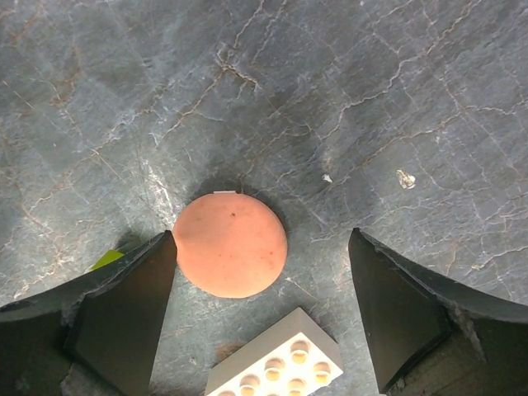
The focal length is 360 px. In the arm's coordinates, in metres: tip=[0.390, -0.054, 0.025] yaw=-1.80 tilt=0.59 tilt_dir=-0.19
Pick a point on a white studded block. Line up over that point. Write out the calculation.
White studded block: at (288, 363)
Going straight down, the gripper lands at: (262, 232)
Offset right in the picture: about 0.012 m
Offset up in the picture: about -0.062 m
Picture right, in the arm's axes = (cos(yaw), sin(yaw)) = (cos(-1.80), sin(-1.80)) = (-0.227, -0.974)
Picture up, in the arm's axes = (-sin(yaw), cos(yaw)) = (0.974, -0.227)
Move = offset right * picture right + offset up * picture up = 0.012 * (-0.227, -0.974) + (-0.062) * (0.974, -0.227) = (-0.063, 0.002) m
Target = tip + move = (0.390, -0.054) + (-0.063, 0.002) = (0.327, -0.052) m
Length of the move = sqrt((-0.063)^2 + 0.002^2) = 0.063 m
Lined up before the move (within 0.02 m)? 0.063 >= 0.02, so no
